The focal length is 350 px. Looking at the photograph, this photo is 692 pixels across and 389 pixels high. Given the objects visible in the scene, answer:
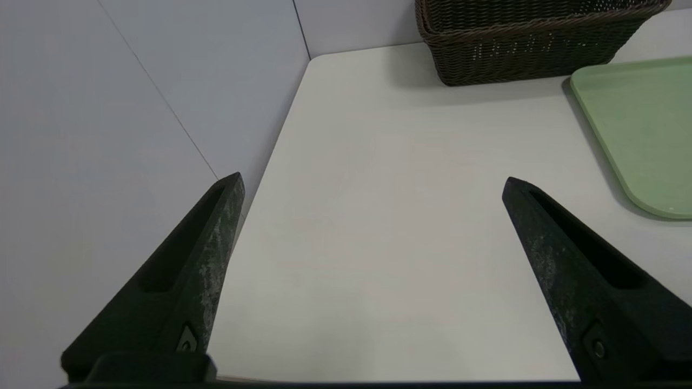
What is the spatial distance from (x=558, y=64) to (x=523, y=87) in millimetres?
52

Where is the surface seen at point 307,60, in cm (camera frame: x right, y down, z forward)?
(-7.6, -27.2, 69.6)

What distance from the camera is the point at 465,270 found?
335mm

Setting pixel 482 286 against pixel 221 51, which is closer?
pixel 482 286

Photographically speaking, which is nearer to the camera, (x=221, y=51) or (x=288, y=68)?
(x=221, y=51)

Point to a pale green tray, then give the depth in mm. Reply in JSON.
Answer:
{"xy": [643, 129], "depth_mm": 401}

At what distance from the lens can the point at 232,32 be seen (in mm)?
441

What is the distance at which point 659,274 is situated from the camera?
0.30 meters

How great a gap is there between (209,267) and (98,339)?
2.9 cm

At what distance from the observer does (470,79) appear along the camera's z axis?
52.0 centimetres

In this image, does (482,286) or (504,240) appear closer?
(482,286)

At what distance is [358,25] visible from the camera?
2.122ft

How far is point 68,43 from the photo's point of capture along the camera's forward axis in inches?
9.62

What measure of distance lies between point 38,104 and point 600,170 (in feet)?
1.66

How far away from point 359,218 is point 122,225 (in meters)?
0.23

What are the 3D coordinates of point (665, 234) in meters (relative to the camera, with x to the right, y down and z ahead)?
(0.296, 0.035, 0.319)

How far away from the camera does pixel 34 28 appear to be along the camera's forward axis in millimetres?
225

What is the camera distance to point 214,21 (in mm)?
406
